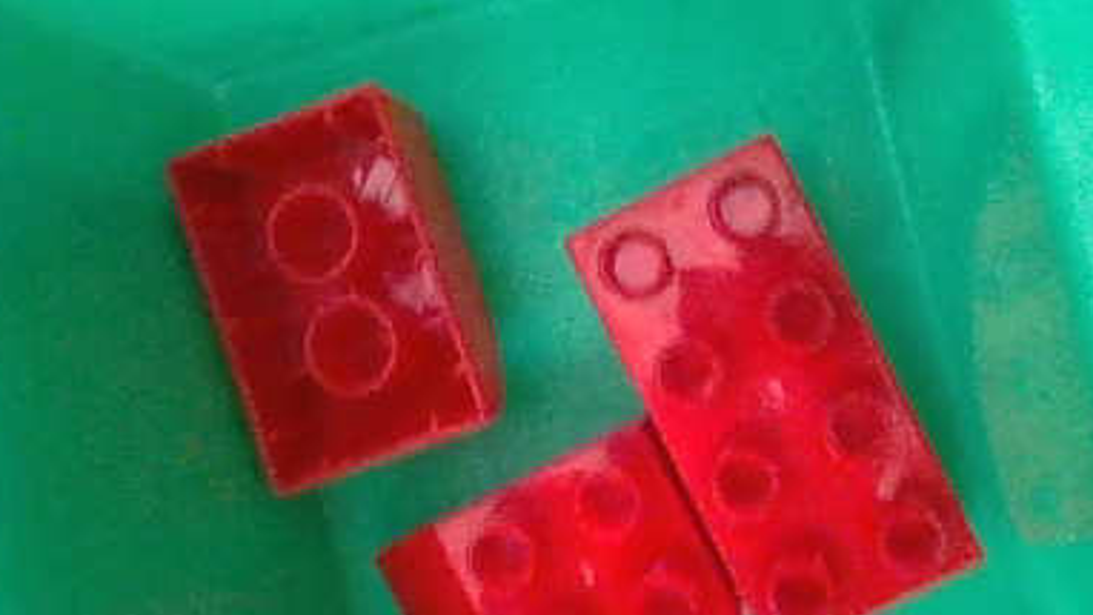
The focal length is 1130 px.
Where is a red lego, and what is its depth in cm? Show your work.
Pixel: (319, 213)
Opposite edges: (282, 118), (399, 456)
Size in pixels = √((399 - 282)² + (456 - 118)²) = 358 px
True size ≈ 4.7 cm
Distance = focal length × true size / size in pixels = 1130 × 4.7 / 358 = 14.8 cm
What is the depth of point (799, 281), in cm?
14.4
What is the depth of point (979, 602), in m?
0.16
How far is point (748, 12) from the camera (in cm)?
16.3
